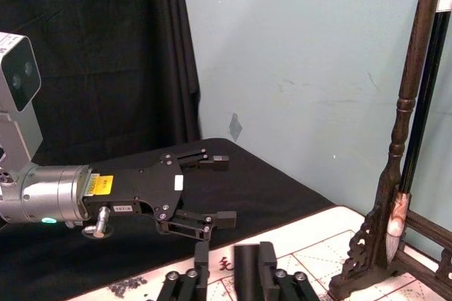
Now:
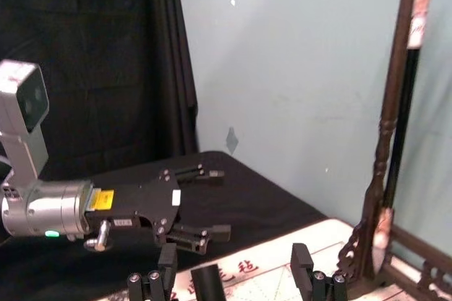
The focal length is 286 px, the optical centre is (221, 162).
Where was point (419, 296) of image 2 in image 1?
[435, 285]
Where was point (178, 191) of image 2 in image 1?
[181, 176]
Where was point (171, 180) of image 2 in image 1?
[173, 165]
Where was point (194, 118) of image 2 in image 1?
[196, 104]
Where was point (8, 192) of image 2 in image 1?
[1, 176]
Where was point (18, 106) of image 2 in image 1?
[5, 80]
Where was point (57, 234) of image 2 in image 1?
[54, 220]
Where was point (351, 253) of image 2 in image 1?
[363, 241]
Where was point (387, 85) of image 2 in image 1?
[407, 58]
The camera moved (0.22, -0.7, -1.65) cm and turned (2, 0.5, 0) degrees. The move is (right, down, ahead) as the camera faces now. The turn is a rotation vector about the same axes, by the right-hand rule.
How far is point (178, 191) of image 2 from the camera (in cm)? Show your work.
Same point in image 1: (181, 176)
Lens distortion: small
Corrected for the turn = (181, 176) rotated by (-2, -0.5, 0) degrees = (178, 186)
Shift in y = 186 − 191 = -5 px, too small to triangulate
Estimated depth ≈ 30.9 cm
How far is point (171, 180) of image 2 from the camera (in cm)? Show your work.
Same point in image 1: (173, 165)
Lens distortion: small
Corrected for the turn = (173, 165) rotated by (-2, -0.5, 0) degrees = (170, 175)
Shift in y = 175 − 180 = -5 px, too small to triangulate
Estimated depth ≈ 32.1 cm
